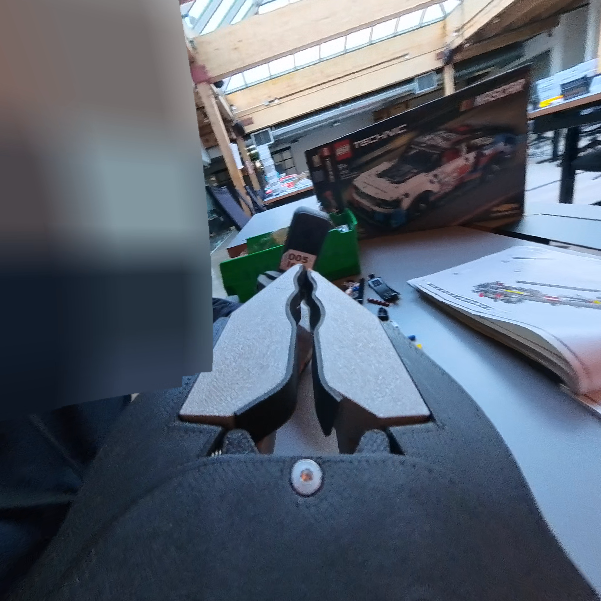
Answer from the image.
Work out whether the large dark product box at (433,170) or the booklet at (501,303) is the more distant one. Tell me briefly.
Answer:
The large dark product box is farther.
Of the two, the green bin at (338,252) and the spot at pixel (12,457), which is closest to the camera? Tell me briefly.
Answer:
Looks like the spot at pixel (12,457).
Quick one: the spot at pixel (314,199) nearer the lens than the spot at pixel (50,477)? Return a boolean.
Answer:
False
Let me know the depth of the spot at pixel (480,588). Tell me briefly.
Answer:
Around 3.8 centimeters.
Tell me the distance between the large dark product box at (433,170) and the booklet at (501,303). Tell me briefly.
Answer:
That's roughly 42.1 centimeters.
